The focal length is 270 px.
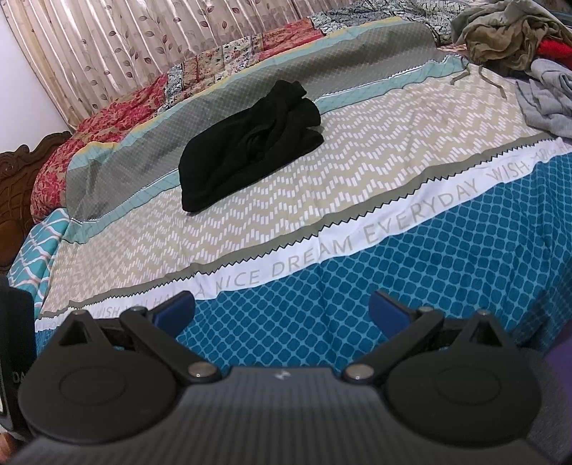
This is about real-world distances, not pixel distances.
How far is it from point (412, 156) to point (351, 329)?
215 mm

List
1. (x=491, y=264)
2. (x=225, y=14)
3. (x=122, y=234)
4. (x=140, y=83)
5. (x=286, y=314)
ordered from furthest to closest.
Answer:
(x=140, y=83)
(x=225, y=14)
(x=122, y=234)
(x=286, y=314)
(x=491, y=264)

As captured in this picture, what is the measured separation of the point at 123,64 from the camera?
1004 millimetres

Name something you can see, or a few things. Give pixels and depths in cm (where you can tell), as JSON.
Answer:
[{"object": "carved wooden headboard", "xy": [21, 171]}, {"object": "red floral quilt", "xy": [107, 121], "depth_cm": 93.5}]

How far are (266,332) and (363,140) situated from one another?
0.955ft

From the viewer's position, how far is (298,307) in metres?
0.232

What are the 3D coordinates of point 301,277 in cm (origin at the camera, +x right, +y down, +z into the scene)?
(1.7, 4.2, 25.2)

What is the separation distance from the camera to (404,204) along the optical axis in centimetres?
25.0

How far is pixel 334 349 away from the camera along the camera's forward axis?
0.196 m

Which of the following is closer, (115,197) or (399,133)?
(399,133)

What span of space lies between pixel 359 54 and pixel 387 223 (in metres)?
0.548

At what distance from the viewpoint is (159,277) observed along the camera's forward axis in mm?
363

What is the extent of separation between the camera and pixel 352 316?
0.210 meters

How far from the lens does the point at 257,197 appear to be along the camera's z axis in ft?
1.285

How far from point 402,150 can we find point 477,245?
172 mm

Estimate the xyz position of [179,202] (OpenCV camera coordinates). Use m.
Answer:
(-0.205, -0.059, 0.498)

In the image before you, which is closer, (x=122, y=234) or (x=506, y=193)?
(x=506, y=193)

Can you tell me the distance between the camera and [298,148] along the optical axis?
1.336 feet
